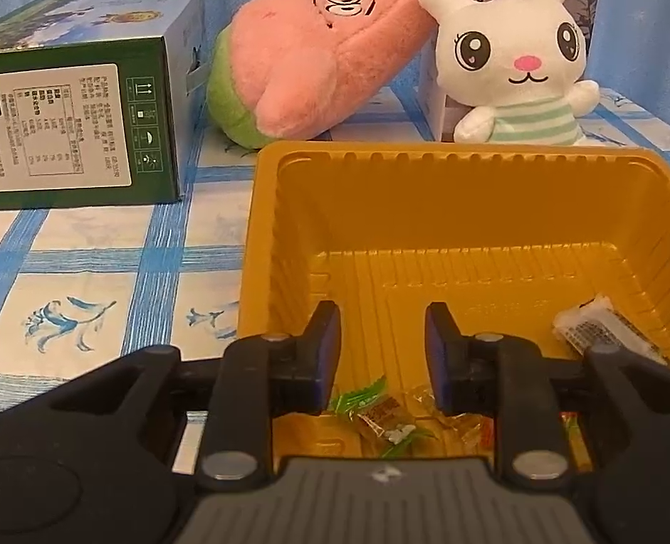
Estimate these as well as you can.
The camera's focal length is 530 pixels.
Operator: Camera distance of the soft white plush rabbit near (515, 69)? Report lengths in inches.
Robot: 13.6in
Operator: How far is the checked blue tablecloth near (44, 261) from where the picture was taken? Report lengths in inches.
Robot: 12.8in
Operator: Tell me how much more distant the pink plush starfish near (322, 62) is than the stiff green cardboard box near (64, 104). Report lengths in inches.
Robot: 2.5in
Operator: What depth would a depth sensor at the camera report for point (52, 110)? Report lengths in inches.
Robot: 12.9in
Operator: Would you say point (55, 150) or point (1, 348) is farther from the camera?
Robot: point (55, 150)
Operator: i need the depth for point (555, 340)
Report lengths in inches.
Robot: 11.2in
